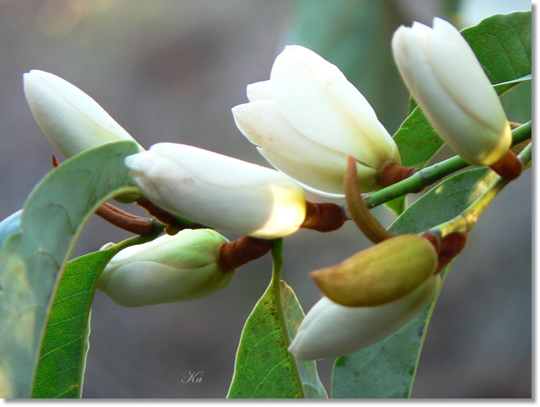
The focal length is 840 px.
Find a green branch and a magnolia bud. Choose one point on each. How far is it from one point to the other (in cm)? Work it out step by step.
Green branch: at (435, 173), depth: about 15.3 cm
Magnolia bud: at (219, 190), depth: about 13.9 cm
Offset in the image plane: about 3.9 cm
Depth offset = 15.3 - 13.9 = 1.4 cm
Distance = sqrt(offset in the image plane^2 + depth offset^2) = sqrt(3.9^2 + 1.4^2) = 4.1 cm
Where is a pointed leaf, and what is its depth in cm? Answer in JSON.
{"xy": [406, 342], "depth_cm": 18.1}
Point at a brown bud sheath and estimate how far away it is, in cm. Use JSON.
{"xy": [361, 207], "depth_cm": 12.6}
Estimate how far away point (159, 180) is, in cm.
13.5
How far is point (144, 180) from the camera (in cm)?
13.6
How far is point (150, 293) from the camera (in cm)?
16.7
